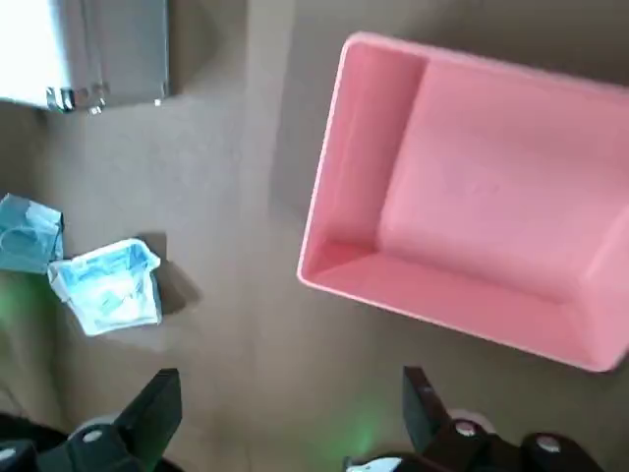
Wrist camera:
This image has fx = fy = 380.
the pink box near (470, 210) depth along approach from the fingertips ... 28.3 cm
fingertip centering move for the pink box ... 18.2 cm right, 5.3 cm up
